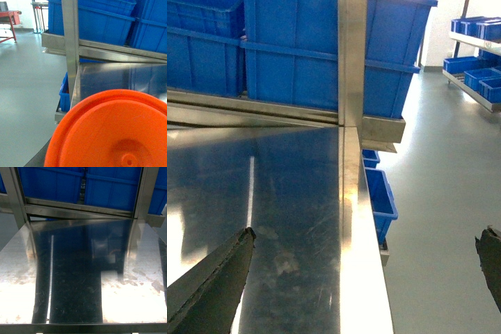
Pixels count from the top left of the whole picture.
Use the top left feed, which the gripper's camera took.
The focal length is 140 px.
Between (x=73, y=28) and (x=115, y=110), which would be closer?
(x=115, y=110)

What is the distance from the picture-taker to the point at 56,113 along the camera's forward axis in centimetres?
101.1

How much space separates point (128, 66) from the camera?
2.251ft

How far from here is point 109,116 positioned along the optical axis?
8.0cm

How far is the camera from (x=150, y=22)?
2.262 feet

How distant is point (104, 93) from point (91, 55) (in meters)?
0.66

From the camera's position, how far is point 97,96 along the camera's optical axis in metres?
0.09

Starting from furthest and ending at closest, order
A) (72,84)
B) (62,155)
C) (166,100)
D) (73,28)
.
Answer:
(72,84)
(73,28)
(166,100)
(62,155)

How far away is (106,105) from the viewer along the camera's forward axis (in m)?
0.08

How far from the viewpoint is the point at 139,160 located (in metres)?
0.07

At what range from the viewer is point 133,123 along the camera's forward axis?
0.08 meters

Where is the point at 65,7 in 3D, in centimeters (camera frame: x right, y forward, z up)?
(-7.5, 60.6, 32.1)

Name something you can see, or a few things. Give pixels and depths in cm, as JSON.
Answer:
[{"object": "capacitor", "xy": [126, 136], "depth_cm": 7.9}]

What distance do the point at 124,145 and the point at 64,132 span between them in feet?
0.11

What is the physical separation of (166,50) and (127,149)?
2.795ft

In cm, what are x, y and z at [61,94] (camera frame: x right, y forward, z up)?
(-14.9, 98.3, -7.6)

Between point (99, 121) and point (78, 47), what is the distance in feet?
2.12

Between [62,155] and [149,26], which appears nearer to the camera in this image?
[62,155]
